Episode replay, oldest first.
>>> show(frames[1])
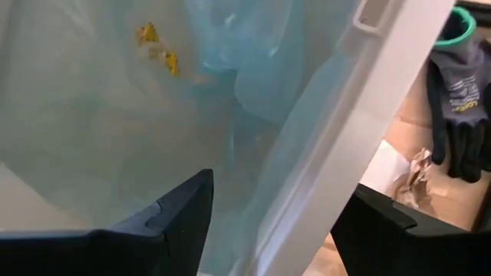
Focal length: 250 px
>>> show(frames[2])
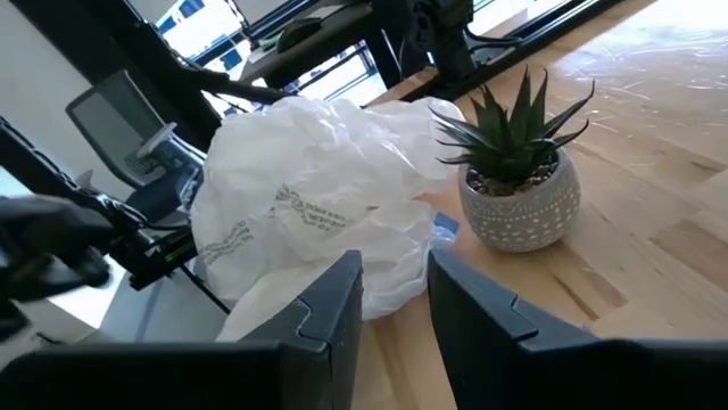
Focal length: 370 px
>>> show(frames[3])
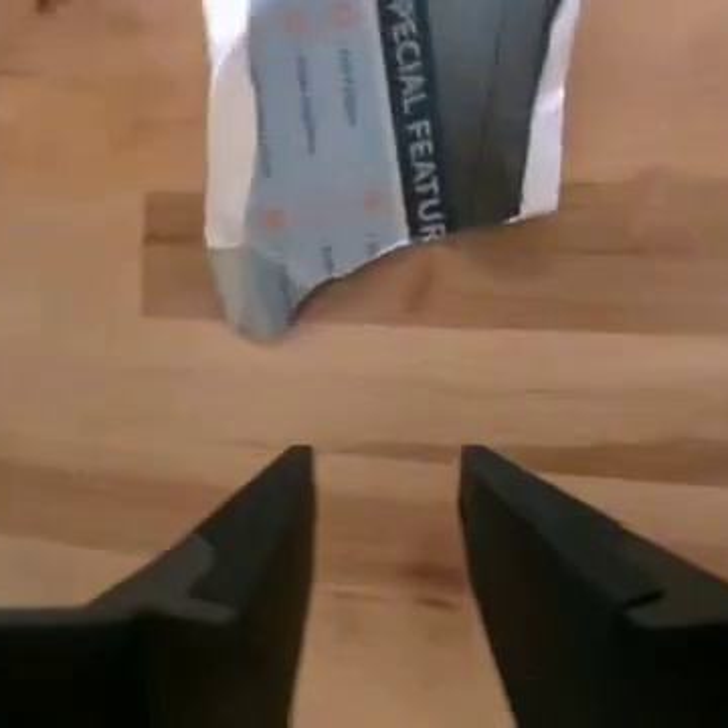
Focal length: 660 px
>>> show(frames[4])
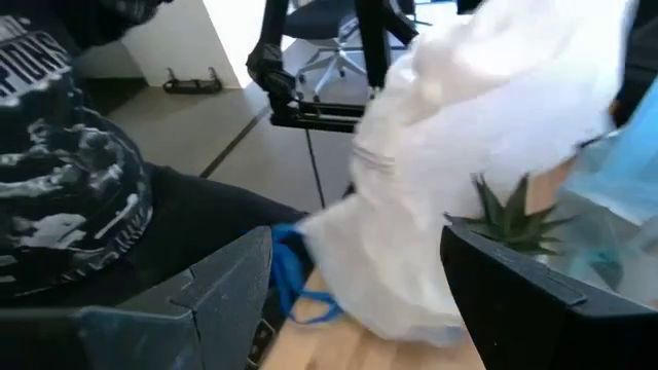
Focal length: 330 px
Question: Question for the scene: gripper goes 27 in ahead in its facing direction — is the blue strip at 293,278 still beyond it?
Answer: No

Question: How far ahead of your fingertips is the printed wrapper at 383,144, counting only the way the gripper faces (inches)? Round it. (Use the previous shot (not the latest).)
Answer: 5

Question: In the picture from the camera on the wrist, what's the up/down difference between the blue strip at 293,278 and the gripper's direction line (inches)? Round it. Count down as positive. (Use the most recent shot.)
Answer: +9

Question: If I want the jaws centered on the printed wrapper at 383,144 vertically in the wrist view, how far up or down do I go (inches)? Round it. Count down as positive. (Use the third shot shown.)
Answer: -2

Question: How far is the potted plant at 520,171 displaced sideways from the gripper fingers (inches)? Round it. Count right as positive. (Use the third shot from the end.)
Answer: +4

